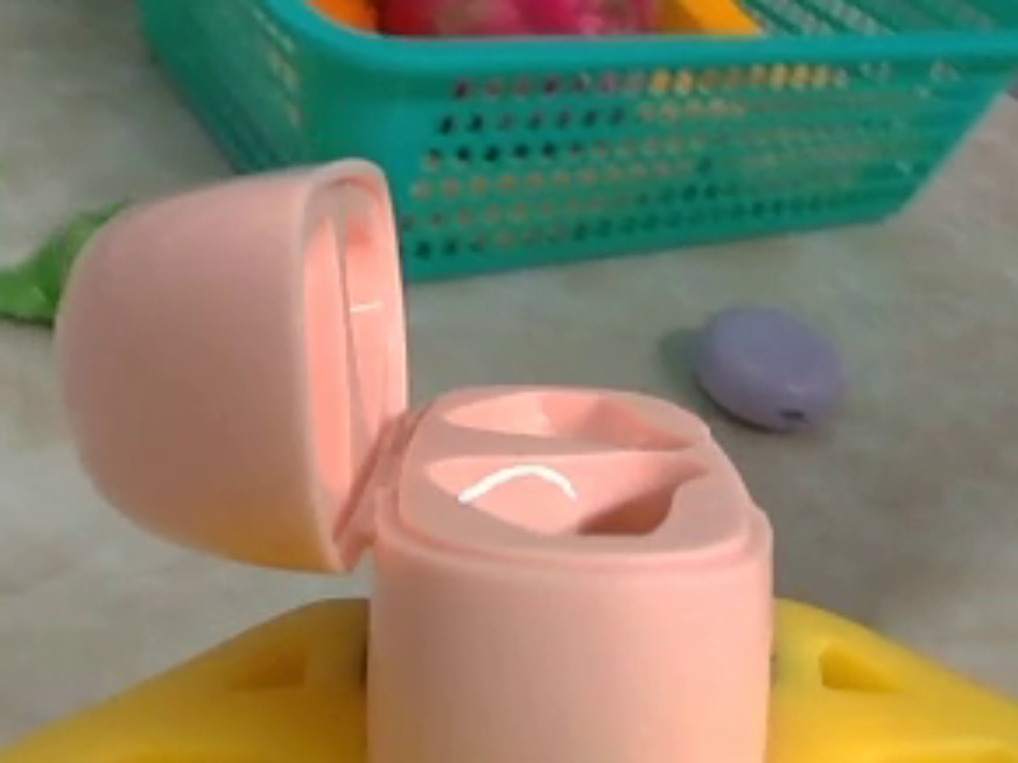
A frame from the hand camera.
What's the grasp width for the pale purple round case in inches? Answer in JSON.
Answer:
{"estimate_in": 2.0}
Compute the depth of the pale purple round case in camera coordinates. Answer in inches. Answer in JSON.
Answer:
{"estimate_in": 17.4}
